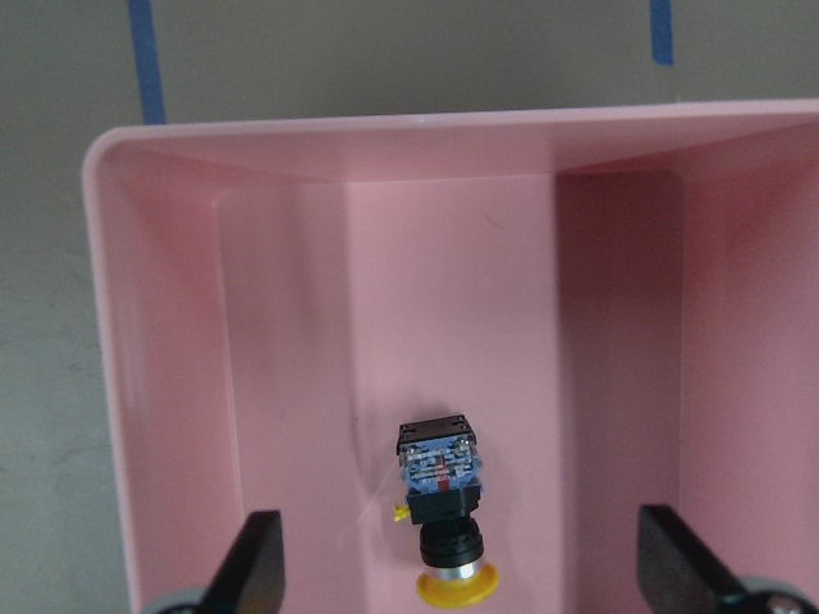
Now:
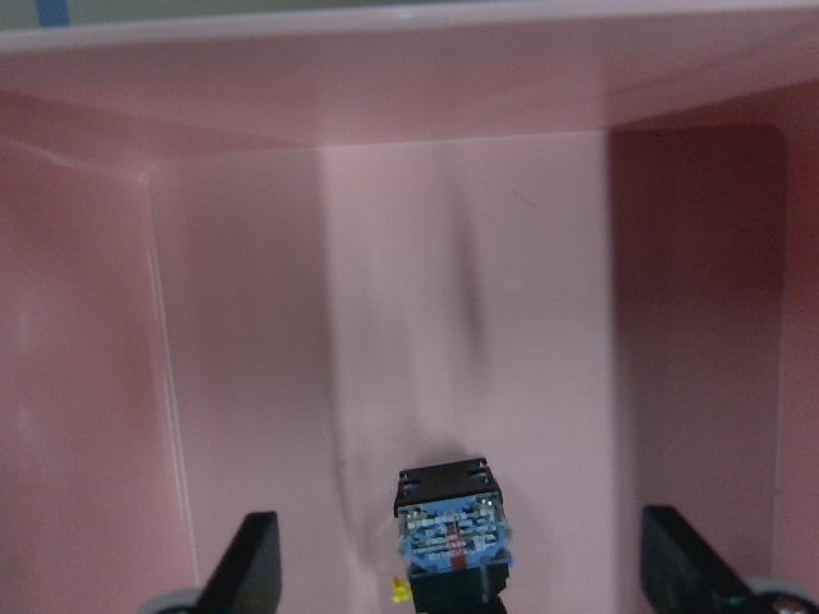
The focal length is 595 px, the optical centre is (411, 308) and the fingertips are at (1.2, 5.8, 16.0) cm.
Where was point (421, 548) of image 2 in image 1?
[417, 474]
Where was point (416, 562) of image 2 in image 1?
[413, 485]
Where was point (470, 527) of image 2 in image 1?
[452, 459]
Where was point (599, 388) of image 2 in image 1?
[548, 362]
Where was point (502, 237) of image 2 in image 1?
[477, 249]
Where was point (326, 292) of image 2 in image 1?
[348, 290]
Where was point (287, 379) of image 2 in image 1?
[316, 355]
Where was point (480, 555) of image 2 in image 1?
[459, 480]
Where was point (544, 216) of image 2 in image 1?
[508, 235]
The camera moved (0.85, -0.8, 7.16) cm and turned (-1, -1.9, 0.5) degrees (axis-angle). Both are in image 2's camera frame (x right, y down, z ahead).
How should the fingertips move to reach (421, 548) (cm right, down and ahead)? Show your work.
Same point in image 1: (417, 474)
Lens distortion: small
Without the rotation = (417, 474) rotated by (1, 1.9, -0.5) degrees = (438, 463)
Parallax in y = 463 - 548 = -85 px
Pixels from centre = 463 - 308 = 155 px
Depth = (focal length * move down - pixels from centre * move ahead) / parallax = (595 * (-0.8) - 155 * 7.16) / (-85) = (-476 - 1109.8) / (-85) = -1585.8 / (-85) = 18.7 cm
Right of the camera = (x - centre x) * depth / focal length = (421 - 411) * 18.7 / 595 = 0.3 cm
Down from the camera = (y - centre y) * depth / focal length = (548 - 308) * 18.7 / 595 = 7.5 cm
From the fingertips = (right, down, depth) - fingertips = (0.3, 7.5, 18.7) - (1.2, 5.8, 16.0) = (-0.9, 1.7, 2.7) cm
Between the fingers? no
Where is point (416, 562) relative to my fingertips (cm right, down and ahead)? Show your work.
Same point in image 1: (413, 485)
Lens distortion: small
Without the rotation = (413, 485) rotated by (1, 1.9, -0.5) degrees = (434, 474)
Parallax in y = 474 - 562 = -88 px
Pixels from centre = 474 - 308 = 166 px
Depth = (focal length * move down - pixels from centre * move ahead) / parallax = (595 * (-0.8) - 166 * 7.16) / (-88) = (-476 - 1188.56) / (-88) = -1664.56 / (-88) = 18.9 cm
Right of the camera = (x - centre x) * depth / focal length = (416 - 411) * 18.9 / 595 = 0.2 cm
Down from the camera = (y - centre y) * depth / focal length = (562 - 308) * 18.9 / 595 = 8.1 cm
From the fingertips = (right, down, depth) - fingertips = (0.2, 8.1, 18.9) - (1.2, 5.8, 16.0) = (-1.0, 2.3, 2.9) cm
Between the fingers? no
